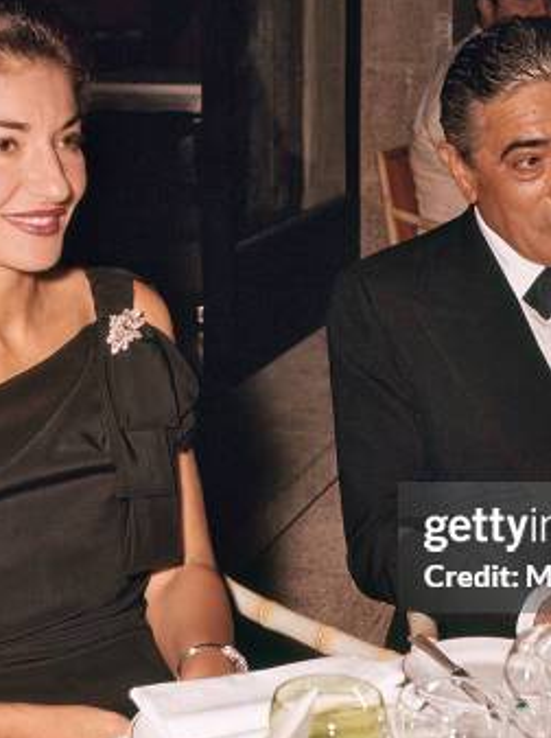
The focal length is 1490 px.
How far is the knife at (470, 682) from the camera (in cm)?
154.7
